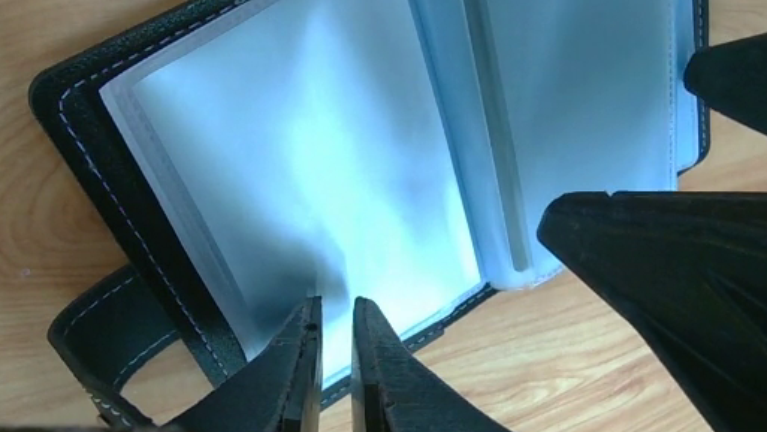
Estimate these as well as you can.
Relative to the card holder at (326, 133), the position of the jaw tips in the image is lower.
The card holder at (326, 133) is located 4 cm from the end effector's fingertips.
